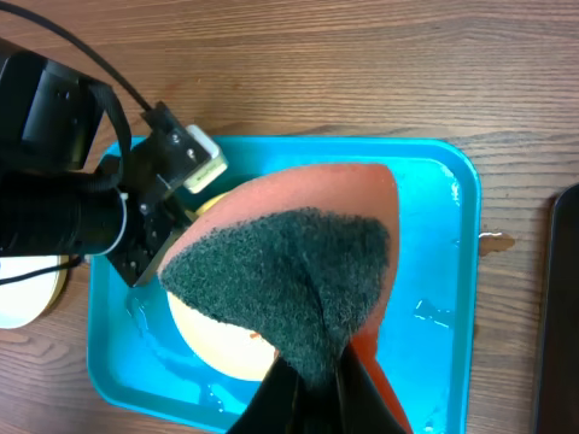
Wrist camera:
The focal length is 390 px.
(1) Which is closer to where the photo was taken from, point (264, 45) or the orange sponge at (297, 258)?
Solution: orange sponge at (297, 258)
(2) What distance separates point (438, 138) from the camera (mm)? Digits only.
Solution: 343
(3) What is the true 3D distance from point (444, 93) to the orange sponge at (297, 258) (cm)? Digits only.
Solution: 31.7
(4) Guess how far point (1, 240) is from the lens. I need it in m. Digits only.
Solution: 0.232
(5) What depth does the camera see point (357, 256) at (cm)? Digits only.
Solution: 8.5
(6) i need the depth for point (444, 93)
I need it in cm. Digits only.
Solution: 34.1
